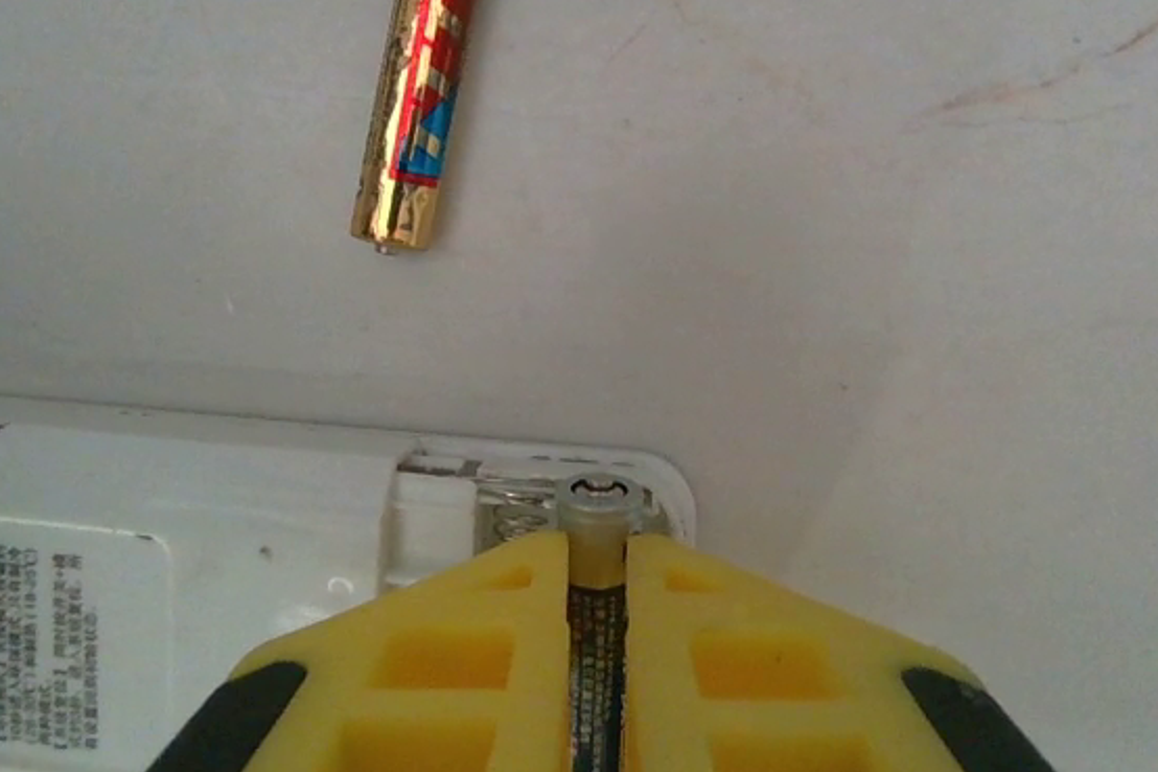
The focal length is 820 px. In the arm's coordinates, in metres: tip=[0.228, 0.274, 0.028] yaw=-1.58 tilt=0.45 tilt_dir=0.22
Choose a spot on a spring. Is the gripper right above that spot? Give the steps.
Spring: at (517, 509)
Where the gripper would land: (603, 580)
Offset right in the image ≈ -0.009 m
Offset up in the image ≈ 0.008 m
Image right, in the arm's axes = (cos(yaw), sin(yaw)) = (cos(-1.58), sin(-1.58)) = (-0.009, -1.000)
Image up, in the arm's axes = (-sin(yaw), cos(yaw)) = (1.000, -0.009)
Move = offset right × image right + offset up × image up = -0.009 × (-0.009, -1.000) + 0.008 × (1.000, -0.009) = (0.008, 0.009) m
Goal = tip + move = (0.228, 0.274) + (0.008, 0.009) = (0.236, 0.283) m
Length of the move = √(0.008² + 0.009²) = 0.012 m
Lined up (within 0.02 m)? 0.012 < 0.02, so yes
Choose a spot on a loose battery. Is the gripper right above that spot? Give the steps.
Loose battery: at (423, 74)
Where the gripper would land: (603, 580)
Offset right in the image ≈ -0.023 m
Offset up in the image ≈ 0.059 m
Image right, in the arm's axes = (cos(yaw), sin(yaw)) = (cos(-1.58), sin(-1.58)) = (-0.009, -1.000)
Image up, in the arm's axes = (-sin(yaw), cos(yaw)) = (1.000, -0.009)
Move = offset right × image right + offset up × image up = -0.023 × (-0.009, -1.000) + 0.059 × (1.000, -0.009) = (0.059, 0.022) m
Goal = tip + move = (0.228, 0.274) + (0.059, 0.022) = (0.287, 0.296) m
Length of the move = √(0.059² + 0.022²) = 0.063 m
Lined up (within 0.02 m)? 0.063 ≥ 0.02, so no
